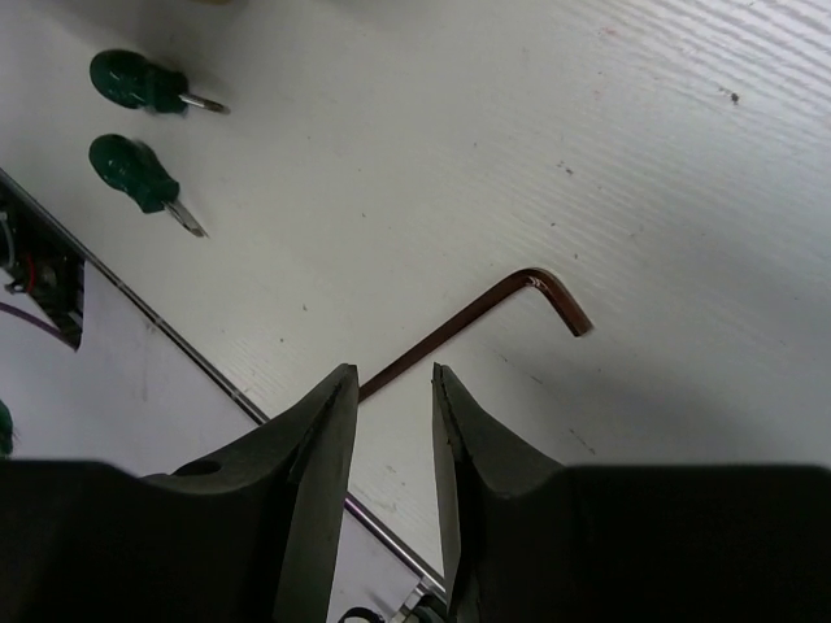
If I wanted my jaws lined up with the hex key, how far would I slide sideways?
right: 6.1 cm
I need to know whether the stubby green-handled screwdriver at 131,81 is less than 49 cm from the hand's fingertips. Reply YES or NO.
YES
Is the hex key still farther away than 16 cm along the line the tool tip is pointing? Reply YES or NO.
NO
